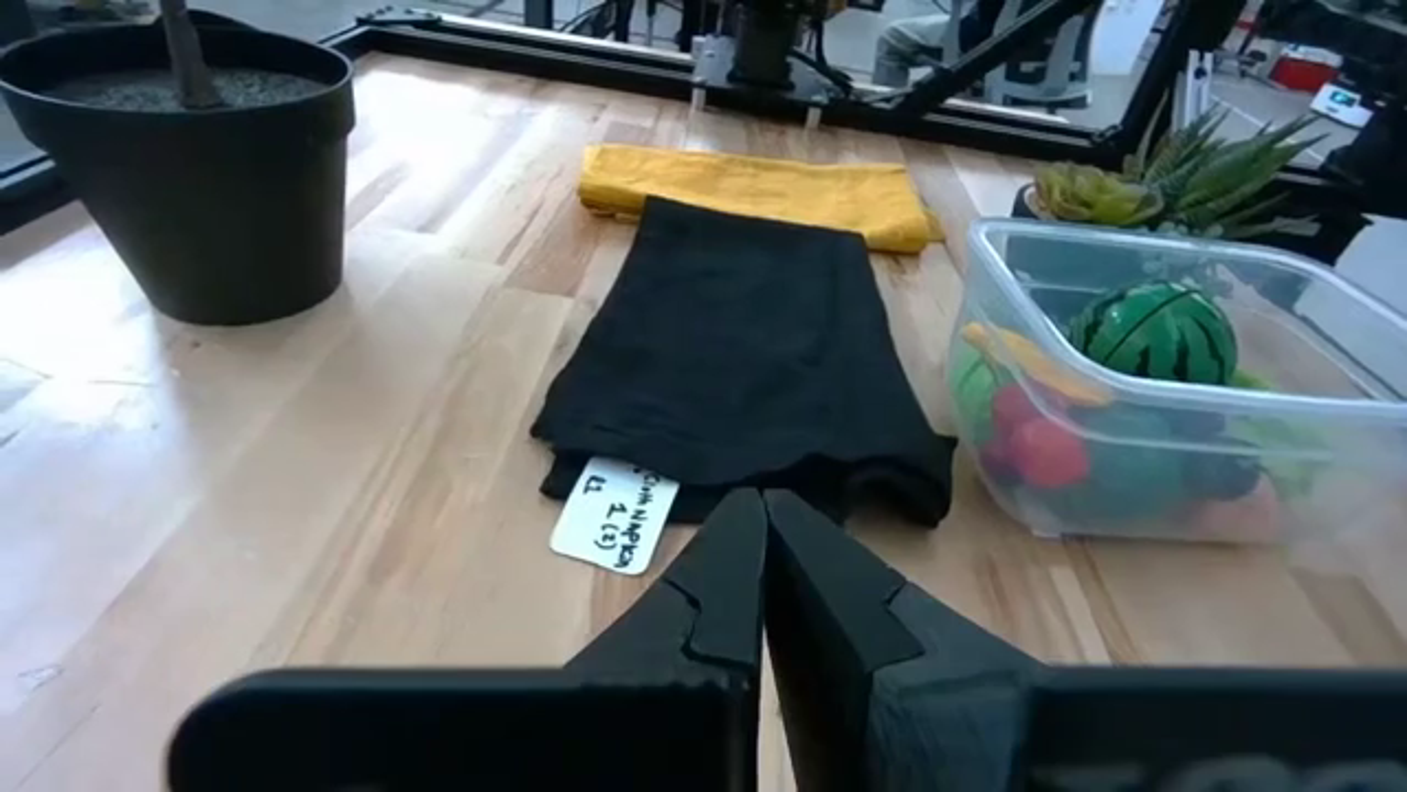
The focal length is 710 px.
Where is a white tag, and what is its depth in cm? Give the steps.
Pixel: (612, 518)
Edge pixels: (567, 498), (659, 534)
Span in pixels = sqrt((659 - 567)^2 + (534 - 498)^2) = 99 px
True span ≈ 3.6 cm
Depth = focal length * true span / span in pixels = 710 * 3.6 / 99 = 25.8 cm
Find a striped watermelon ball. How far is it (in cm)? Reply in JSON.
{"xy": [1157, 333], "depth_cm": 27.9}
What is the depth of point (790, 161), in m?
0.58
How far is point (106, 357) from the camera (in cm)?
28.6
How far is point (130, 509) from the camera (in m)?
0.23
